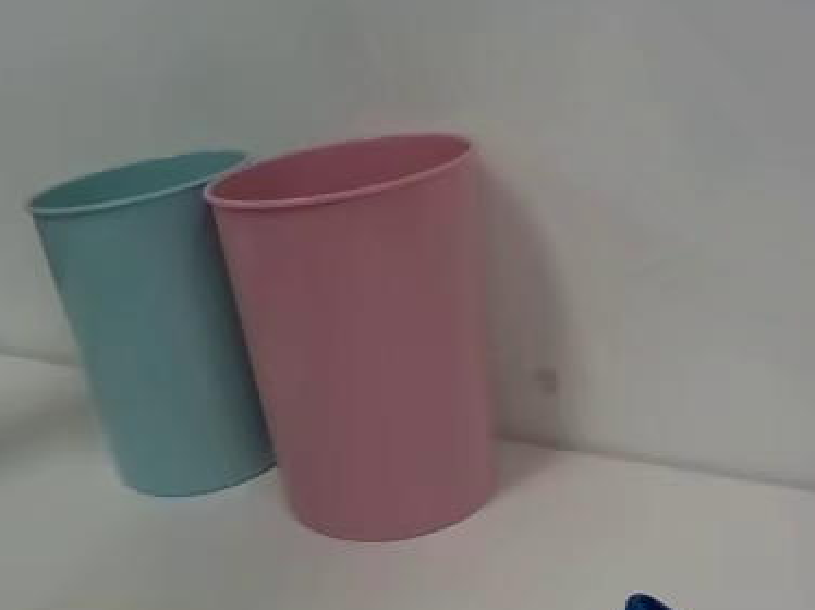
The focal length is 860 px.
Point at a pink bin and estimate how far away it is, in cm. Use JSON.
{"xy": [360, 306], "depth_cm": 47.0}
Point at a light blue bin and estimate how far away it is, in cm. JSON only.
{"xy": [147, 290], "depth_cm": 56.1}
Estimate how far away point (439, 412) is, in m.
0.513
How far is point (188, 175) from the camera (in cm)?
68.8
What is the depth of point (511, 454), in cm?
61.8
